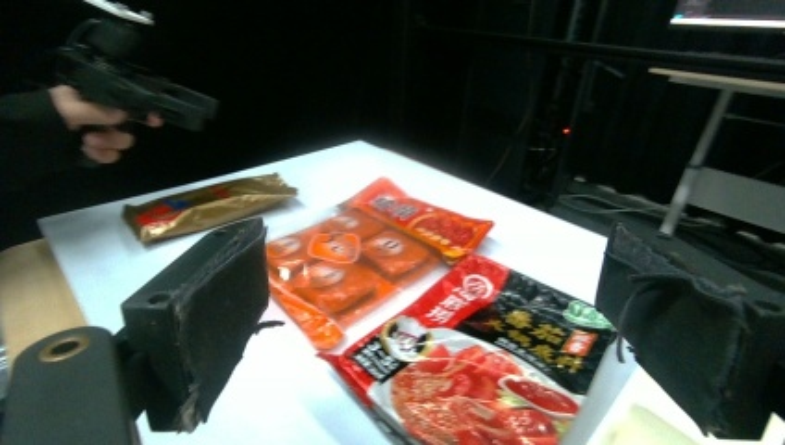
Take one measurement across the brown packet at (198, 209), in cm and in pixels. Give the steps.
True size ≈ 19.1 cm
Endpoints: (131, 225), (293, 187)
Size in pixels = √((293 − 131)² + (225 − 187)²) = 166 px
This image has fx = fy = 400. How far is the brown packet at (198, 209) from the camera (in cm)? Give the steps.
Distance from the camera = focal length × true size / size in pixels = 400 × 19.1 / 166 = 46.0 cm
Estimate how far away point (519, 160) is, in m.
1.68
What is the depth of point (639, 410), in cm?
22.9
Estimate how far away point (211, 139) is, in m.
1.20
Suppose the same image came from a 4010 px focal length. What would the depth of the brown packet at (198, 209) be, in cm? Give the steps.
Distance from the camera = focal length × true size / size in pixels = 4010 × 19.1 / 166 = 461.4 cm
